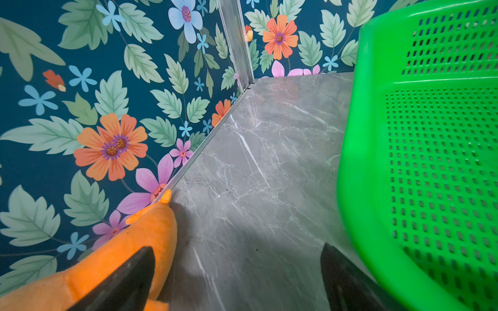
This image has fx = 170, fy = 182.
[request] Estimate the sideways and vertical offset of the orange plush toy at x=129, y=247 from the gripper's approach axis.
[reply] 3.9 inches to the left / 1.9 inches down
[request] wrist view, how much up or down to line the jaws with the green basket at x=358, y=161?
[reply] 1.5 inches up
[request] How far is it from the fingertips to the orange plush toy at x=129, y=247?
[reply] ~4.6 inches
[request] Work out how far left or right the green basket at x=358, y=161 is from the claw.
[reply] 2.8 inches to the right
